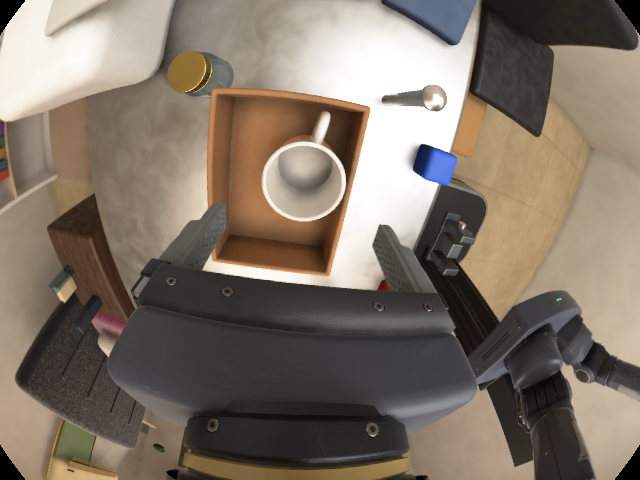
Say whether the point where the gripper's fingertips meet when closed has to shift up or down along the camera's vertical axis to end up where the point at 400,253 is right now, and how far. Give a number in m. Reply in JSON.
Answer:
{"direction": "down", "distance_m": 0.019}

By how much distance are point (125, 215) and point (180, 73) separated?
32.9 cm

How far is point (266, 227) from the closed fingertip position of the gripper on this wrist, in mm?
221

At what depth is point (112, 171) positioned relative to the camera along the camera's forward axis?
0.30 meters

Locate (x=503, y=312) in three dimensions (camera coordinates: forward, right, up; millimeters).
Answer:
(1940, 2102, -831)

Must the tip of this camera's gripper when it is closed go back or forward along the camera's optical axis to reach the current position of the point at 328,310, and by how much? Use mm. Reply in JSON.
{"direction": "back", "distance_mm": 94}

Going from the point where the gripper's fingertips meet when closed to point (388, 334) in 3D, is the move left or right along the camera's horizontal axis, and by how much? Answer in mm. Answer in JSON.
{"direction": "right", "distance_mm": 35}

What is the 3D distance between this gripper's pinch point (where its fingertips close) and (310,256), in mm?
204

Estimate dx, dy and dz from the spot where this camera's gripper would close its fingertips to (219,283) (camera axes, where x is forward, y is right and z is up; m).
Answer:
(-0.093, -0.020, -0.025)

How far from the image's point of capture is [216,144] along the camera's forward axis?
0.24 m

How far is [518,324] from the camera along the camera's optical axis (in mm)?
354

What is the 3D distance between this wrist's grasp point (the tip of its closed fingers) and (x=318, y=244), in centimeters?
23.1

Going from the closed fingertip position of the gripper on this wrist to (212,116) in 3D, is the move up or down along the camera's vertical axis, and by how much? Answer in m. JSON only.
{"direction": "up", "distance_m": 0.128}

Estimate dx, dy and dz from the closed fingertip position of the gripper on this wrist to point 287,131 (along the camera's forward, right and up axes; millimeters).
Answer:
(129, -32, 140)

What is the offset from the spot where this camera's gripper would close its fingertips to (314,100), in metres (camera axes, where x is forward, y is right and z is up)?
(0.049, 0.007, 0.137)

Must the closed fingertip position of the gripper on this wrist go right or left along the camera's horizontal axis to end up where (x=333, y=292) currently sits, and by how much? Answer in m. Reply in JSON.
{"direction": "right", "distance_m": 0.018}

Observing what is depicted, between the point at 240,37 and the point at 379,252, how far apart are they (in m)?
0.33

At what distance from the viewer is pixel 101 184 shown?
30.5cm

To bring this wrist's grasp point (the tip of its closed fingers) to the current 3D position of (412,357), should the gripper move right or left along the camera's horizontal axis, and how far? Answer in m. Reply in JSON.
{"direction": "right", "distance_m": 0.040}

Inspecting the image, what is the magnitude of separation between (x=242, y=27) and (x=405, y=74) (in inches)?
9.56
